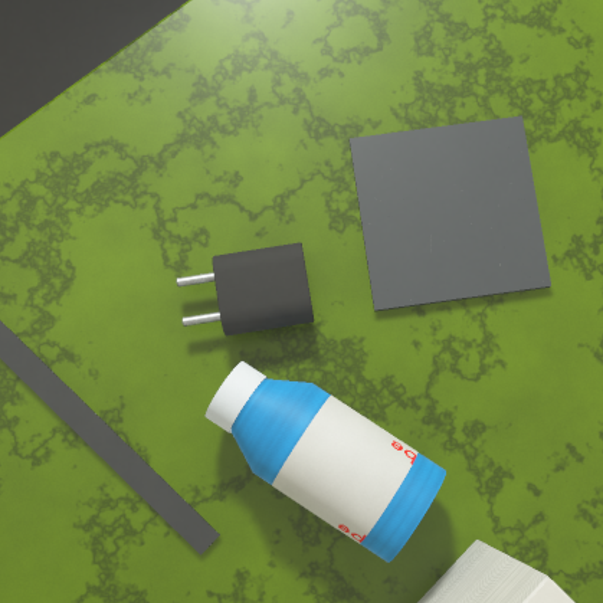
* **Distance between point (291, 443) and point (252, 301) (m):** 0.073
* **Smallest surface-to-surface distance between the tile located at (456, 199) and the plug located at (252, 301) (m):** 0.029
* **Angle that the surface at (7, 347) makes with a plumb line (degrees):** 90
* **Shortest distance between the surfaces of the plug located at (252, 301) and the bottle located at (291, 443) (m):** 0.016
